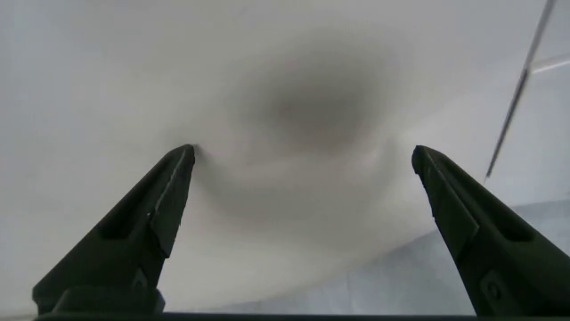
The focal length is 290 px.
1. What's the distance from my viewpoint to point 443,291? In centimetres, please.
59.6
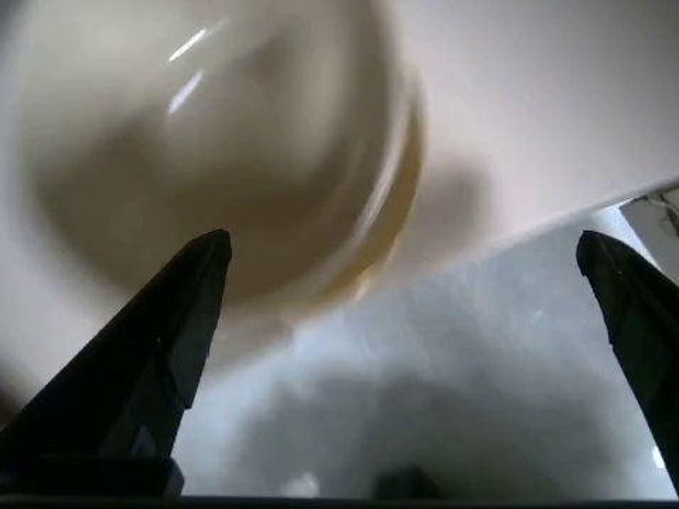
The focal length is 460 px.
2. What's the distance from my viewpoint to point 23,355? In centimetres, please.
26.7
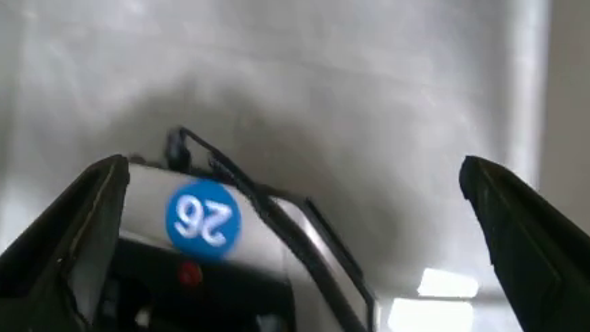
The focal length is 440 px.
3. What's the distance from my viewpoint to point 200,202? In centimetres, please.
52.0
